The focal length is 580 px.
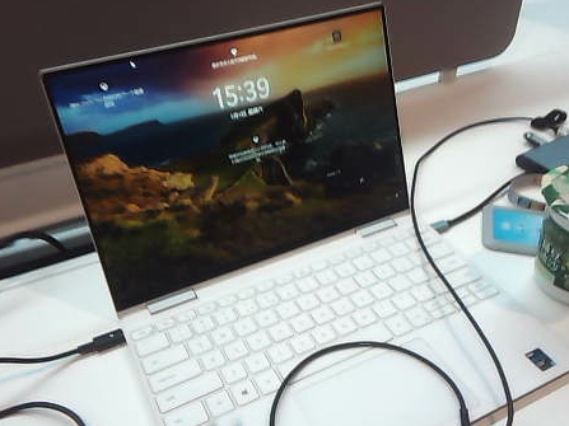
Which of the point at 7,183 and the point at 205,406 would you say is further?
the point at 7,183

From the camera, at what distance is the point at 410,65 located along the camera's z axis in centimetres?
76.6

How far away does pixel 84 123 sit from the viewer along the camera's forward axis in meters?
0.43

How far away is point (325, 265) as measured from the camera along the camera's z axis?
20.34 inches

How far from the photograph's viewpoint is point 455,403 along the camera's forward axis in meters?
0.41

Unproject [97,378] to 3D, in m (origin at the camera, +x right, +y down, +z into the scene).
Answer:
(-0.141, 0.125, 0.436)

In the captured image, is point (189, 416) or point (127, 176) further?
point (127, 176)

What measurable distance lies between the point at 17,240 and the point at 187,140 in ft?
0.70

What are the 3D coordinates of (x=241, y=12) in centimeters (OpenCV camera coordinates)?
(-4.6, -21.3, 61.4)

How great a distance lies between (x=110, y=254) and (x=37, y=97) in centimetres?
20.9

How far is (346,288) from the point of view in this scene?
494 millimetres

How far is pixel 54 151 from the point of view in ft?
1.99

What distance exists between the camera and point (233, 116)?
482 mm

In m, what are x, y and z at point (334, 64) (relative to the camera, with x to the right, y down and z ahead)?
(0.044, -0.131, 0.511)

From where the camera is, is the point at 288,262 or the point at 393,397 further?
the point at 288,262

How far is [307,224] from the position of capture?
0.53 m

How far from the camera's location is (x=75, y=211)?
23.71 inches

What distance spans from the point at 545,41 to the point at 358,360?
2.371 feet

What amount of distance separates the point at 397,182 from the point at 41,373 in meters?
0.36

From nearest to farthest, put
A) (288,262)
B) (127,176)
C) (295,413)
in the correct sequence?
(295,413) < (127,176) < (288,262)

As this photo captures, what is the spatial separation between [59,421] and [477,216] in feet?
1.37

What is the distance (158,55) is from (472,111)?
0.46m

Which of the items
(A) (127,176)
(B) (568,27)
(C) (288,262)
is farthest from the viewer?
(B) (568,27)
